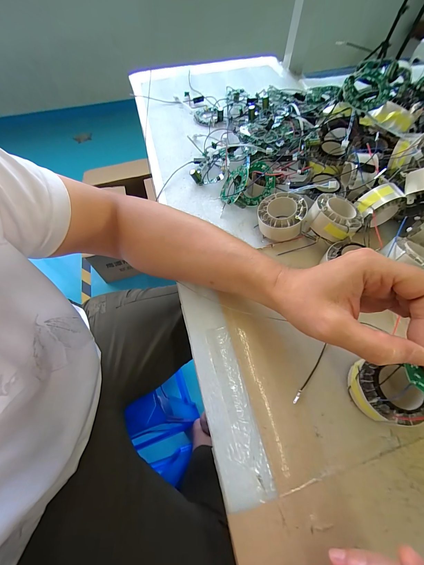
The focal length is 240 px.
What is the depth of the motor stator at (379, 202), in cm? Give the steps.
Edge pixels: (361, 216), (402, 192)
True size ≈ 6.6 cm
Size in pixels = sqrt((402 - 361)^2 + (216 - 192)^2) = 48 px
Depth = focal length * true size / size in pixels = 240 * 6.6 / 48 = 33.0 cm
